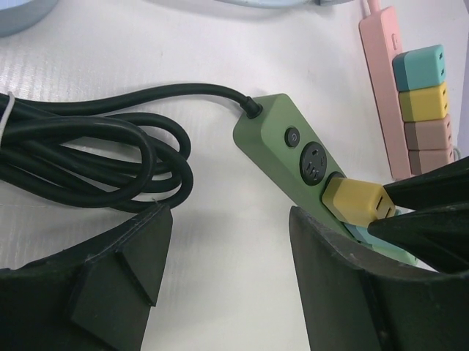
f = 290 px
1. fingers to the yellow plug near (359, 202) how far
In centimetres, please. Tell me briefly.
approx 12.2 cm
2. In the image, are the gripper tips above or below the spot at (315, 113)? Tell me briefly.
In the image, the gripper tips are below the spot at (315, 113).
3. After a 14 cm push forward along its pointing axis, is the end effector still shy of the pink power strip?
yes
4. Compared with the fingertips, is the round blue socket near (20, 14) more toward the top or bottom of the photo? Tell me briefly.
The round blue socket near (20, 14) is nearer the top of the photo than the fingertips.
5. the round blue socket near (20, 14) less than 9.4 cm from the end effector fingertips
no
